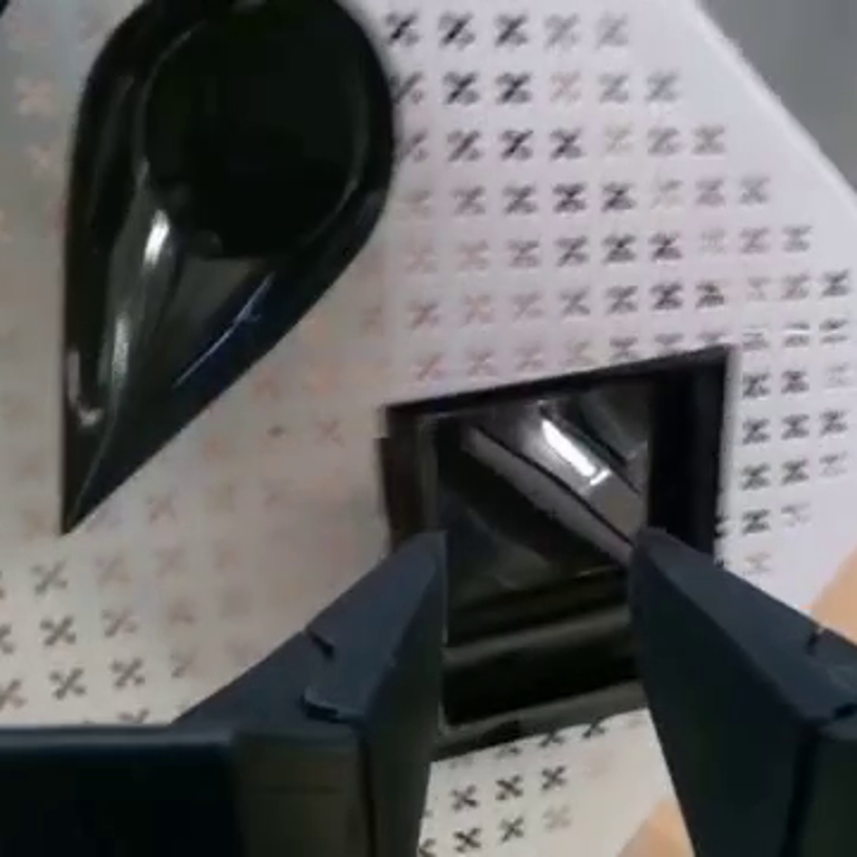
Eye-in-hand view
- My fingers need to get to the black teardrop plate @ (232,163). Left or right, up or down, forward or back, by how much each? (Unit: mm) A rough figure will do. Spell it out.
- fifty-three millimetres left, then fifty-two millimetres up, then forty-seven millimetres forward
